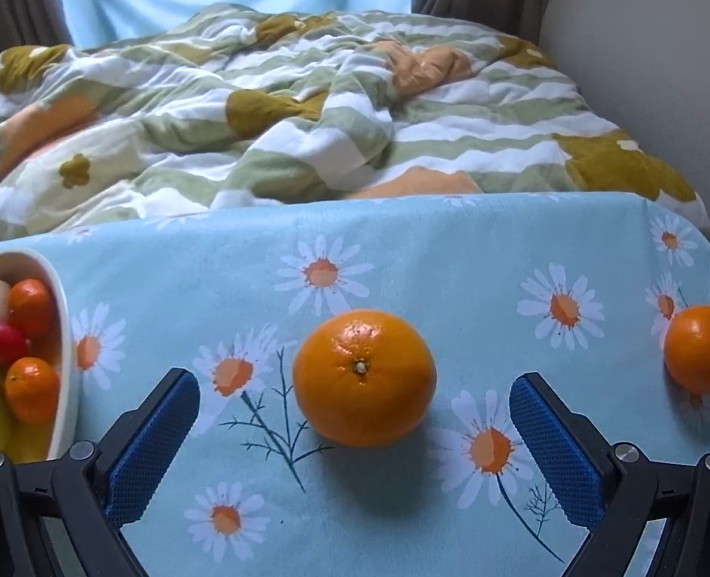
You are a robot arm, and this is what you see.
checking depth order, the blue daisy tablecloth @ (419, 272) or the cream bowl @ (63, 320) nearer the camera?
The cream bowl is nearer the lens.
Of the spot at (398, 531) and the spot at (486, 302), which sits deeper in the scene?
It's the spot at (486, 302).
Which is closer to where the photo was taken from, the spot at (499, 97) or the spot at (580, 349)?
The spot at (580, 349), I think.
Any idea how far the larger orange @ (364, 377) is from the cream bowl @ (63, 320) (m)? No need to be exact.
That's roughly 0.15 m.
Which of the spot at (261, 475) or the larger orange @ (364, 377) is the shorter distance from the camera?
The larger orange @ (364, 377).
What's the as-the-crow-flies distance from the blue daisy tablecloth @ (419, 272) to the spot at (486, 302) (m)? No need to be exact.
Around 0.04 m, point to point.
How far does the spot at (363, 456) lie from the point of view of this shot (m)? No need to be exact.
0.16 m.
